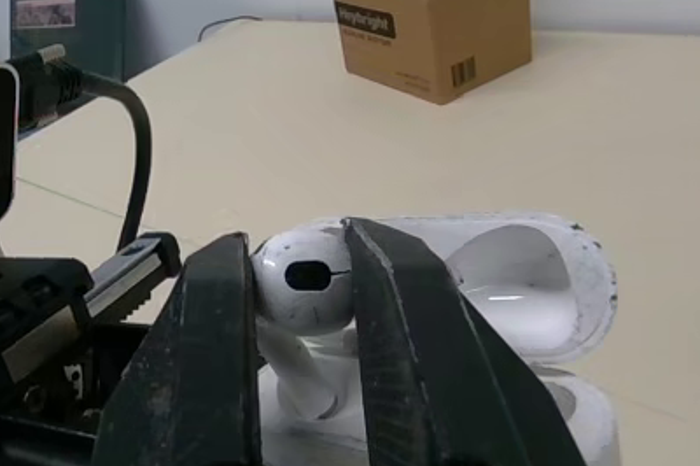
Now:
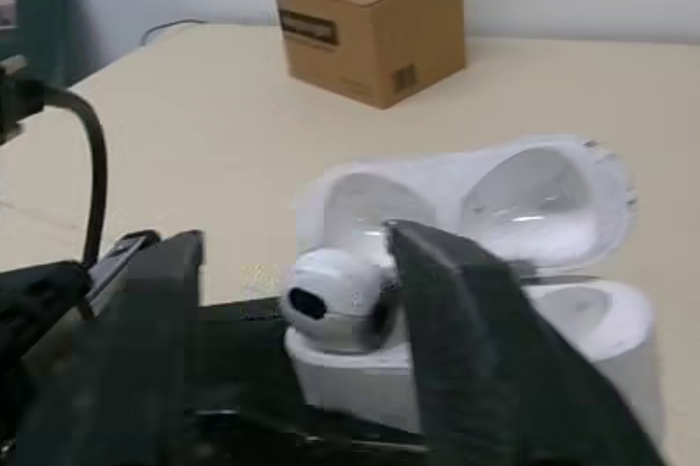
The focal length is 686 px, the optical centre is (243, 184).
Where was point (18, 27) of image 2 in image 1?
[77, 25]
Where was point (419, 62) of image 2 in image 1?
[479, 55]
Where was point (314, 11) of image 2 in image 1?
[370, 3]
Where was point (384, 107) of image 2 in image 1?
[441, 103]
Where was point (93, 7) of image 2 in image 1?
[151, 5]
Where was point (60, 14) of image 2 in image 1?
[119, 12]
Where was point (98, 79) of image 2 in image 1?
[150, 74]
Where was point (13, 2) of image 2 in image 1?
[73, 1]
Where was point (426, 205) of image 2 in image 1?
moved
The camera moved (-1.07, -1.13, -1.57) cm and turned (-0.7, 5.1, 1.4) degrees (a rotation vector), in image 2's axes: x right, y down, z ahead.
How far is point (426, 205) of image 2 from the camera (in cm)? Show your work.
Same point in image 1: it moved, so can't triangulate
Depth by eye ≈ 11.4 cm
